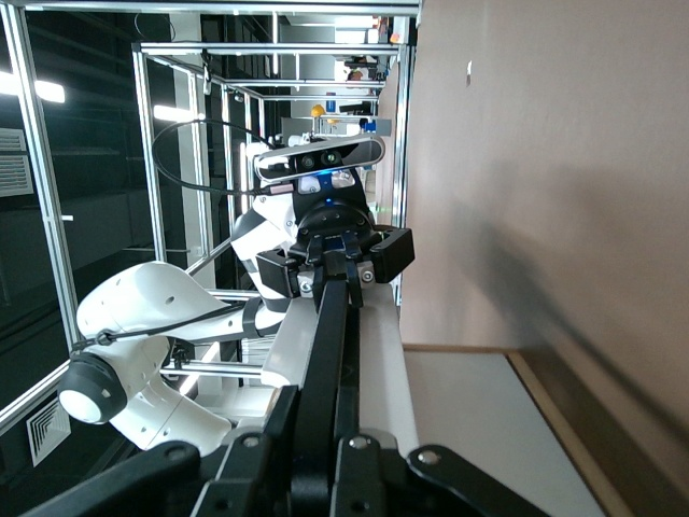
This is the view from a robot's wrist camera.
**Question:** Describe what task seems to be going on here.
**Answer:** No clear task is visible; a robot arm is simply positioned beside a plain tan surface, with nothing in its grip that can be seen.

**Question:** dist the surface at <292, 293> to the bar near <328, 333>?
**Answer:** ~0.107m

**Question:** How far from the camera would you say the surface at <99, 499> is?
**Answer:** ~0.094m

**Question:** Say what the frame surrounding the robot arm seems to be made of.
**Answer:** The frame seems to be made of silvery metal, probably aluminum.

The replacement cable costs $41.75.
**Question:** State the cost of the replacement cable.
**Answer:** $41.75

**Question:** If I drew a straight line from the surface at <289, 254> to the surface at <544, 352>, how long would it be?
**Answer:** ~0.210m

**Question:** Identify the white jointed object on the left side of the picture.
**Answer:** It is a white robot arm with dark joint parts and a black cable running along it.

